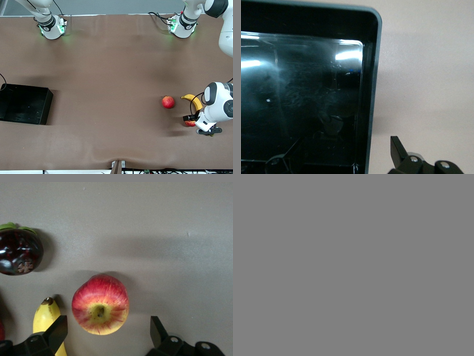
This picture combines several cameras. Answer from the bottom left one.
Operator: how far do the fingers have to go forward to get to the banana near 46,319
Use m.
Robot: 0.027 metres.
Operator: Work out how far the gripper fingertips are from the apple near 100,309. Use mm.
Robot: 21 millimetres.
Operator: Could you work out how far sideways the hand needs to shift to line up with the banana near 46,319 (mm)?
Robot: Left by 87 millimetres.
